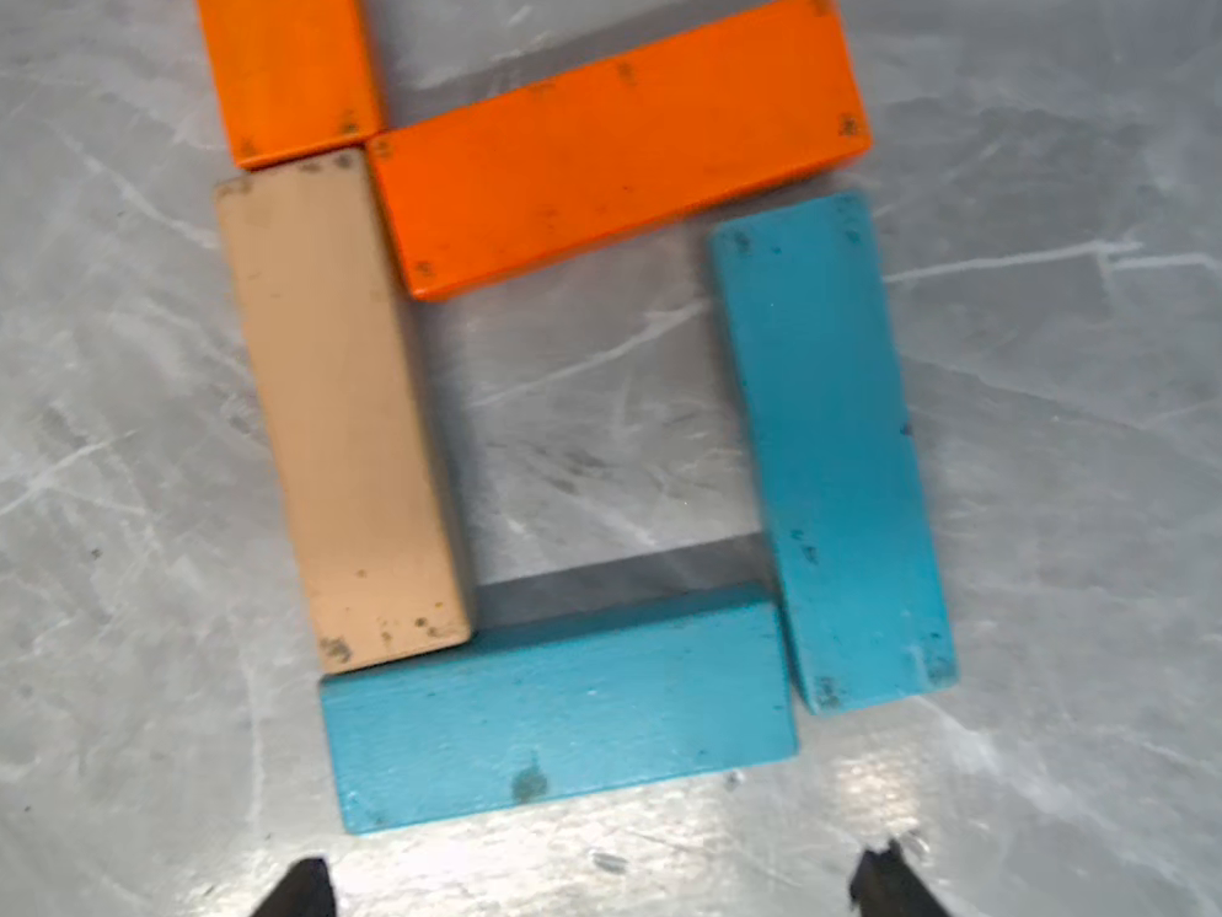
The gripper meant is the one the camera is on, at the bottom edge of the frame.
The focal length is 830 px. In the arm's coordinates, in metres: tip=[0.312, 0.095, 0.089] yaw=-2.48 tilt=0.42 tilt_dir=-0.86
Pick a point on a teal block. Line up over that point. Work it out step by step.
Teal block: at (588, 703)
Where the gripper would land: (614, 700)
Error right in the picture ~ -0.004 m
Error up in the picture ~ -0.001 m
Picture right, in the arm's axes = (cos(yaw), sin(yaw)) = (cos(-2.48), sin(-2.48)) = (-0.789, -0.614)
Picture up, in the arm's axes = (-sin(yaw), cos(yaw)) = (0.614, -0.789)
Move = error right * picture right + error up * picture up = -0.004 * (-0.789, -0.614) + (-0.001) * (0.614, -0.789) = (0.003, 0.003) m
Goal = tip + move = (0.312, 0.095) + (0.003, 0.003) = (0.315, 0.098) m
Distance to move = sqrt(0.003**2 + 0.003**2) = 0.004 m
Lined up before the move (within 0.02 m)? 0.004 < 0.02, so yes
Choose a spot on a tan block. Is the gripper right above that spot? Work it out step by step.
Tan block: at (333, 349)
Where the gripper would land: (614, 700)
Error right in the picture ~ -0.053 m
Error up in the picture ~ 0.063 m
Picture right, in the arm's axes = (cos(yaw), sin(yaw)) = (cos(-2.48), sin(-2.48)) = (-0.789, -0.614)
Picture up, in the arm's axes = (-sin(yaw), cos(yaw)) = (0.614, -0.789)
Move = error right * picture right + error up * picture up = -0.053 * (-0.789, -0.614) + 0.063 * (0.614, -0.789) = (0.080, -0.017) m
Goal = tip + move = (0.312, 0.095) + (0.080, -0.017) = (0.392, 0.078) m
Distance to move = sqrt(0.080**2 + (-0.017)**2) = 0.082 m
Lined up (within 0.02 m)? 0.082 >= 0.02, so no
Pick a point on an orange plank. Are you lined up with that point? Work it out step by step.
Orange plank: at (727, 108)
Where the gripper would land: (614, 700)
Error right in the picture ~ 0.021 m
Error up in the picture ~ 0.104 m
Picture right, in the arm's axes = (cos(yaw), sin(yaw)) = (cos(-2.48), sin(-2.48)) = (-0.789, -0.614)
Picture up, in the arm's axes = (-sin(yaw), cos(yaw)) = (0.614, -0.789)
Move = error right * picture right + error up * picture up = 0.021 * (-0.789, -0.614) + 0.104 * (0.614, -0.789) = (0.047, -0.095) m
Goal = tip + move = (0.312, 0.095) + (0.047, -0.095) = (0.359, 0.000) m
Distance to move = sqrt(0.047**2 + (-0.095)**2) = 0.106 m
Lined up (within 0.02 m)? 0.106 >= 0.02, so no
